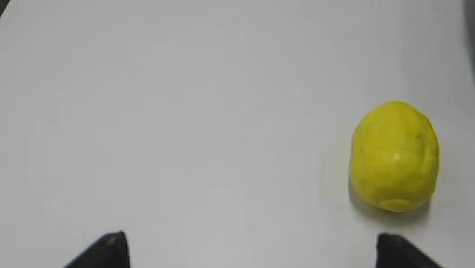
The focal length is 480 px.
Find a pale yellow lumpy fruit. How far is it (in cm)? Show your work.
Location: (395, 156)
Opposite edges: (391, 212), (400, 101)
Apparent size = sqrt((400 - 391)^2 + (212 - 101)^2) = 111 px
True size ≈ 8.5 cm
Depth = focal length * true size / apparent size = 480 * 8.5 / 111 = 36.8 cm
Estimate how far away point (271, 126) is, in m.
0.445
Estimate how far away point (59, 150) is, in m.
0.444
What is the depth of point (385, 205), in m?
0.361
